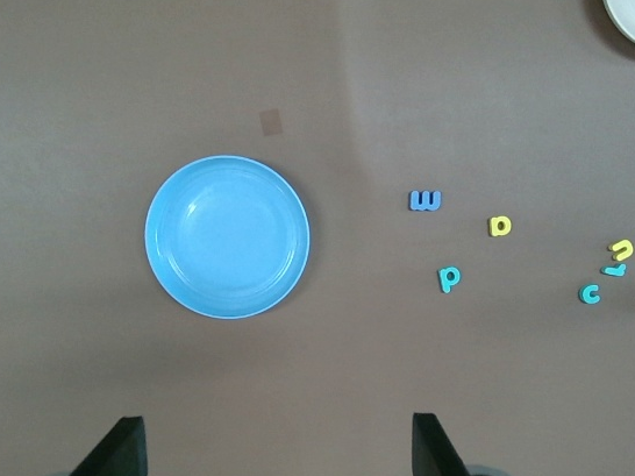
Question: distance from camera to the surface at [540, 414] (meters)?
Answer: 0.602

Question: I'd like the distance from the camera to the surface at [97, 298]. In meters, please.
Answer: 0.566

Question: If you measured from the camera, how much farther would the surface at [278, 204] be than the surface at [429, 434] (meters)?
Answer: 0.426

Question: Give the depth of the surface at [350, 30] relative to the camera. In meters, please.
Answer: 0.544

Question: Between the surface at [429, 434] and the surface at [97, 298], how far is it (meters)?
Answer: 0.538

